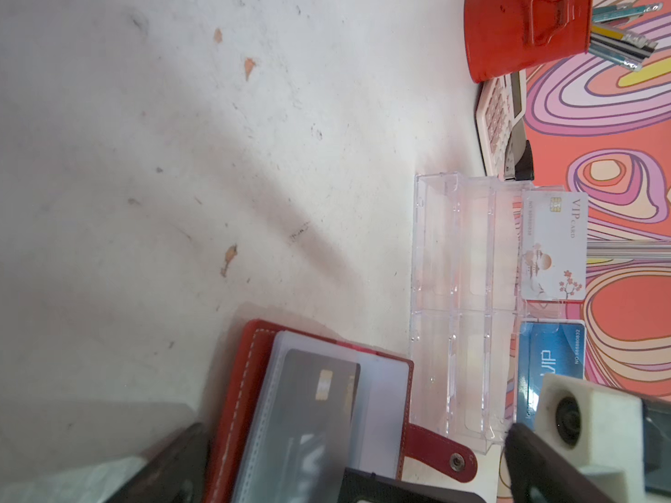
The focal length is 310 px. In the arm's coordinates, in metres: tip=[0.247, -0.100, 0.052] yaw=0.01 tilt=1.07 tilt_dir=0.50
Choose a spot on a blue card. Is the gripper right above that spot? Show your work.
Blue card: at (551, 354)
Where the gripper would land: (285, 419)
Error right in the picture ≈ 0.238 m
Error up in the picture ≈ -0.028 m (measured in the arm's xy plane; from this camera angle, the point appears above the landing spot)
Picture right, in the arm's axes = (cos(yaw), sin(yaw)) = (cos(0.01), sin(0.01)) = (1.000, 0.010)
Picture up, in the arm's axes = (-sin(yaw), cos(yaw)) = (-0.010, 1.000)
Move = error right × picture right + error up × picture up = 0.238 × (1.000, 0.010) + (-0.028) × (-0.010, 1.000) = (0.238, -0.026) m
Goal = tip + move = (0.247, -0.100) + (0.238, -0.026) = (0.485, -0.126) m
Length of the move = √(0.238² + (-0.026)²) = 0.239 m
Lined up (within 0.02 m)? 0.239 ≥ 0.02, so no
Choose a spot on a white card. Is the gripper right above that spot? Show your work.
White card: at (553, 246)
Where the gripper would land: (285, 419)
Error right in the picture ≈ 0.243 m
Error up in the picture ≈ 0.061 m
Picture right, in the arm's axes = (cos(yaw), sin(yaw)) = (cos(0.01), sin(0.01)) = (1.000, 0.010)
Picture up, in the arm's axes = (-sin(yaw), cos(yaw)) = (-0.010, 1.000)
Move = error right × picture right + error up × picture up = 0.243 × (1.000, 0.010) + 0.061 × (-0.010, 1.000) = (0.242, 0.063) m
Goal = tip + move = (0.247, -0.100) + (0.242, 0.063) = (0.489, -0.037) m
Length of the move = √(0.242² + 0.063²) = 0.250 m
Lined up (within 0.02 m)? 0.250 ≥ 0.02, so no
